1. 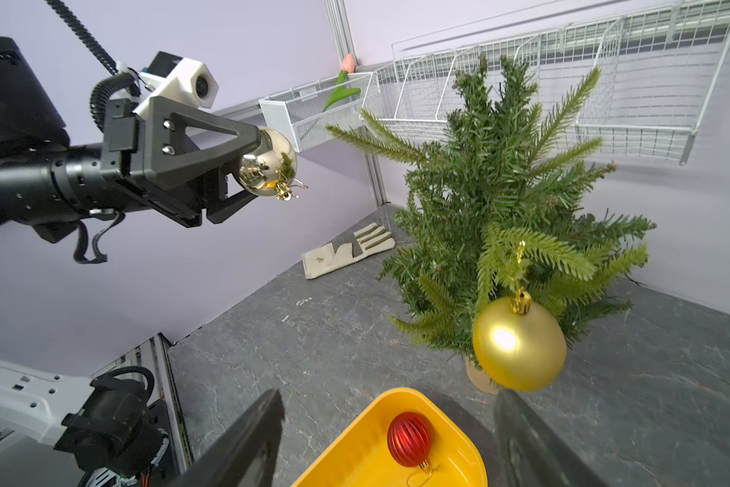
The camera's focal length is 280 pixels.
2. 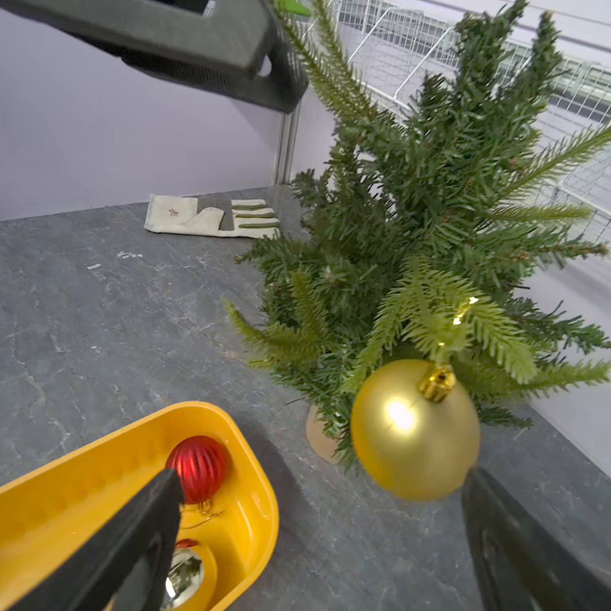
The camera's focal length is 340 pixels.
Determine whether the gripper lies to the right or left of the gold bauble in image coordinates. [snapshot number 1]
left

